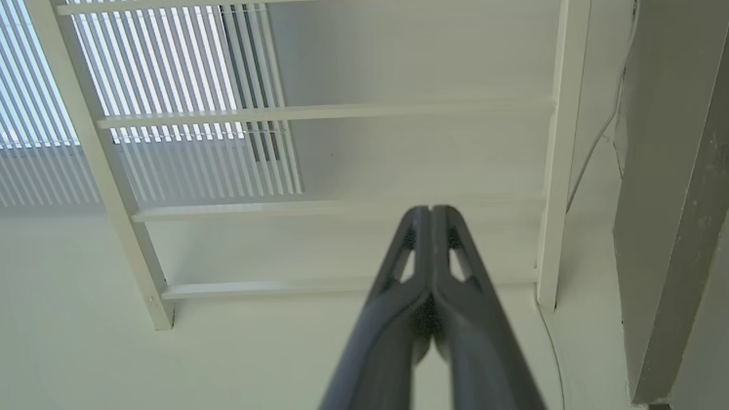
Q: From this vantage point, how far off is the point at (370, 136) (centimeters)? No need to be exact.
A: Roughly 113 cm.
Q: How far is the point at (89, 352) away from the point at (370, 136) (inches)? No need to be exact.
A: Around 33 in, point to point.
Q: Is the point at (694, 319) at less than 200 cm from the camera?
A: yes
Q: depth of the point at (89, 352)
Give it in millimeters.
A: I'd estimate 1184 mm.
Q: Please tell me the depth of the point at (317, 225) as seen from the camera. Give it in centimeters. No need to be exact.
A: I'd say 116 cm.
